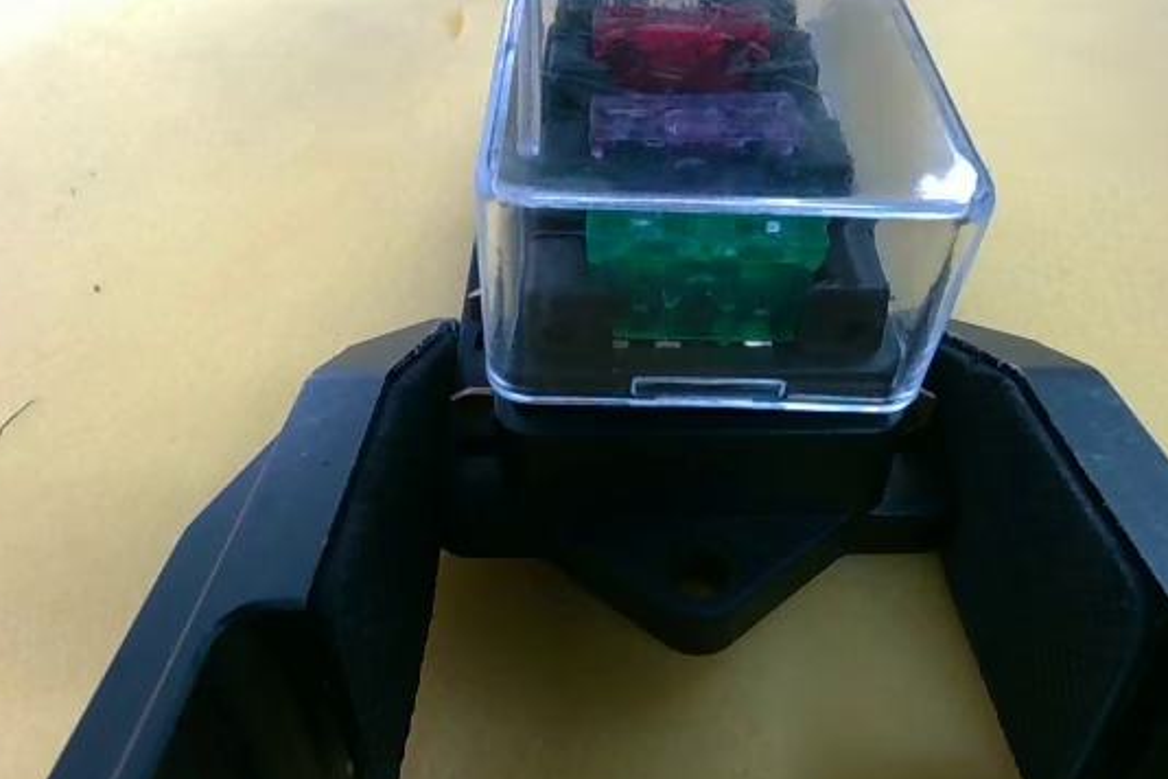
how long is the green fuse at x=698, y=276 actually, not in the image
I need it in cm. 1.7
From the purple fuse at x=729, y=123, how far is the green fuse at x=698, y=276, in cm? 1.5
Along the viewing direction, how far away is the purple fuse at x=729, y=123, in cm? 7.5
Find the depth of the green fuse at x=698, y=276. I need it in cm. 7.0
